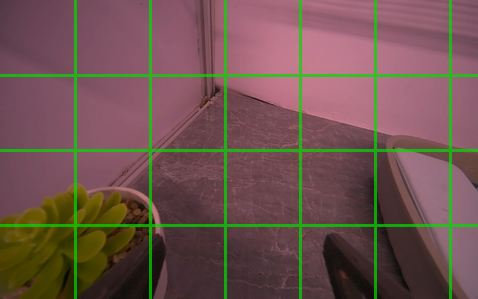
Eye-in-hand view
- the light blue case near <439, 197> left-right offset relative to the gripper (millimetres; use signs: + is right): +232
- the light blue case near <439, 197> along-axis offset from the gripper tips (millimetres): 87
